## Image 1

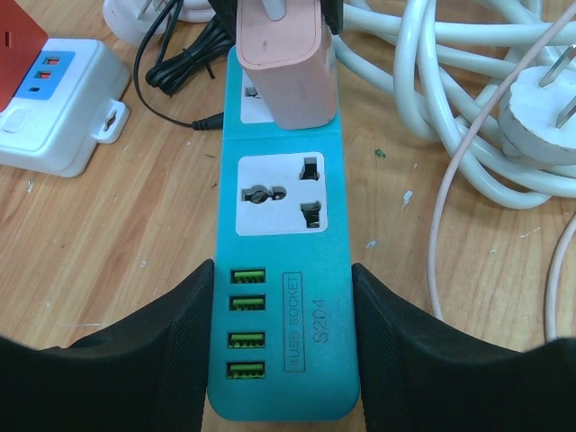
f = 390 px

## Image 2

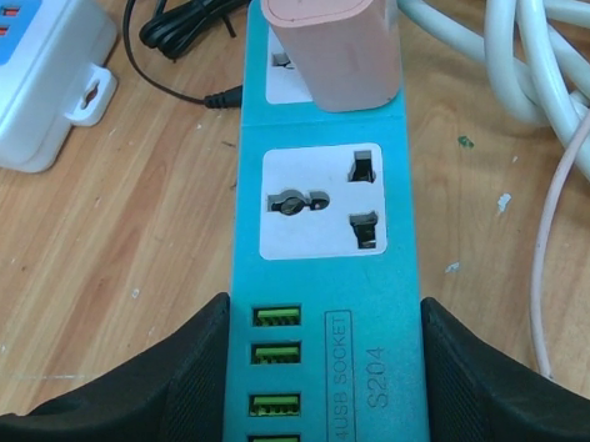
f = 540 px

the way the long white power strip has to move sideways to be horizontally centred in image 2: right.
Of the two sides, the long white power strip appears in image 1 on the left.
